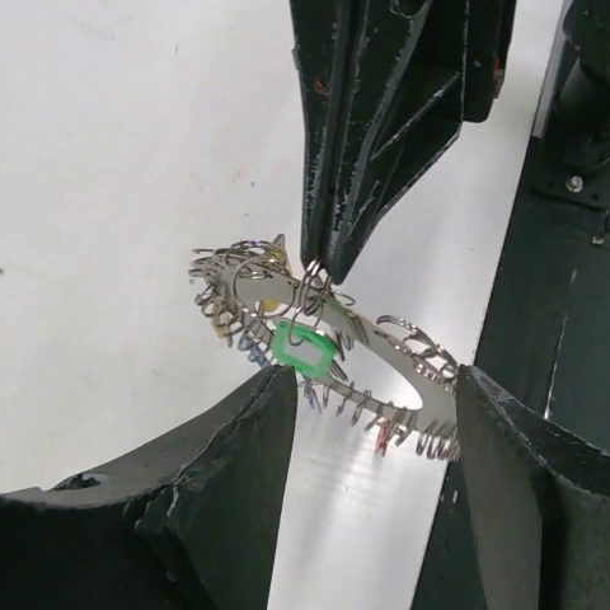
- fingers to the green-tagged key forward along the tool axis (millimetres): 39
- hand lateral shift for the green-tagged key (millimetres): left: 26
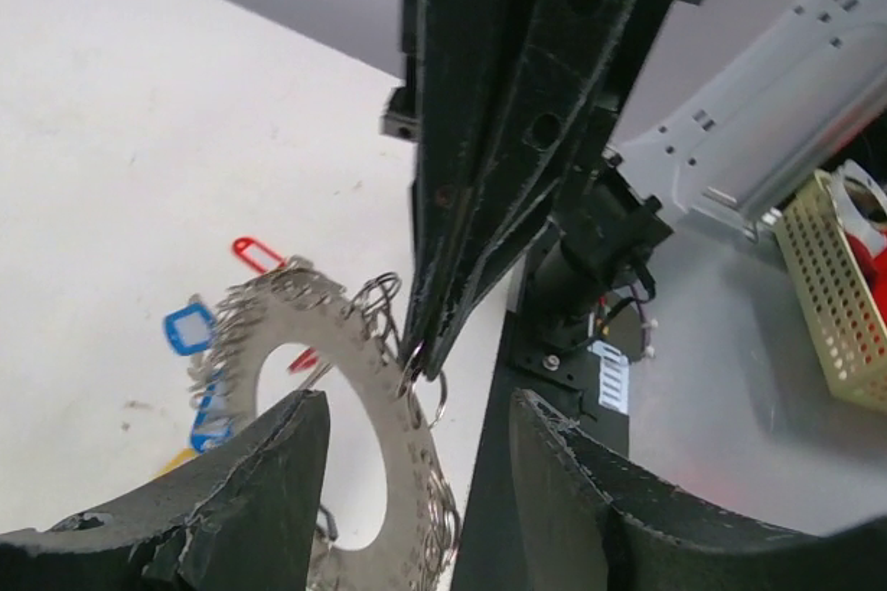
- fingers to the blue tag near 191,322 forward along the tool axis (millimetres): 208
- hand lateral shift for the blue tag near 191,322 (millimetres): left: 165
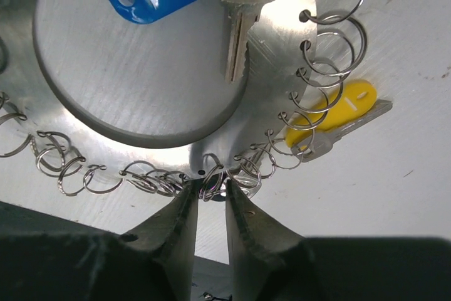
- fingers to the silver key near 241,17 forward along the tool axis (millimetres): 18
- hand lateral shift for the silver key near 241,17 (millimetres): right: 11
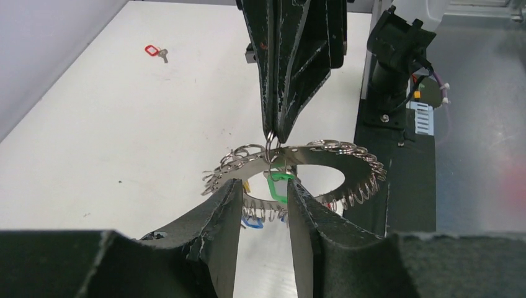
- fingers to the green tag forward along the tool axis (millimetres): 13
- hand lateral shift for the green tag (millimetres): right: 11
